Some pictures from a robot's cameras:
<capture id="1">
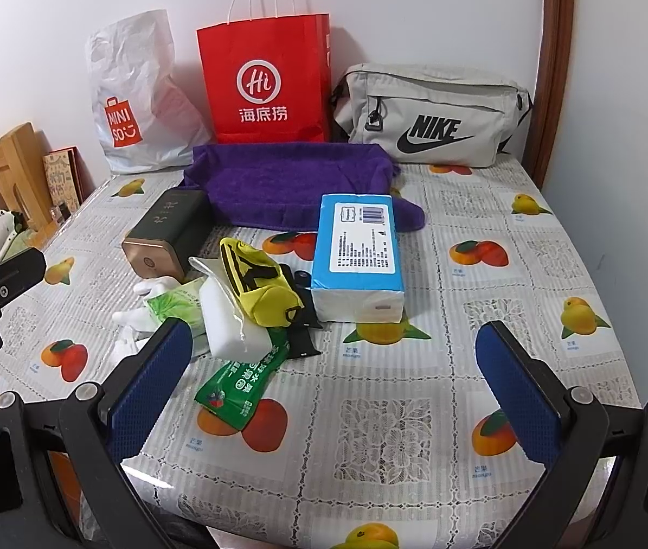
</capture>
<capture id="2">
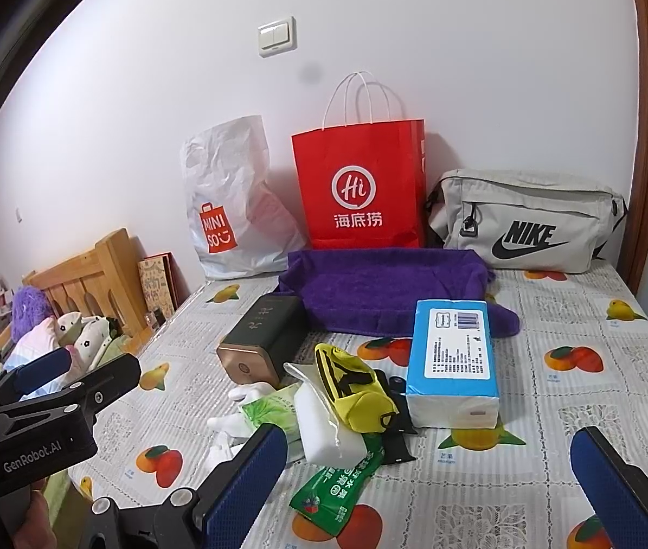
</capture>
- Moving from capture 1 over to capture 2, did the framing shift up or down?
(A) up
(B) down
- A
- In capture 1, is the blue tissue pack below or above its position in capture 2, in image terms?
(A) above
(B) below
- A
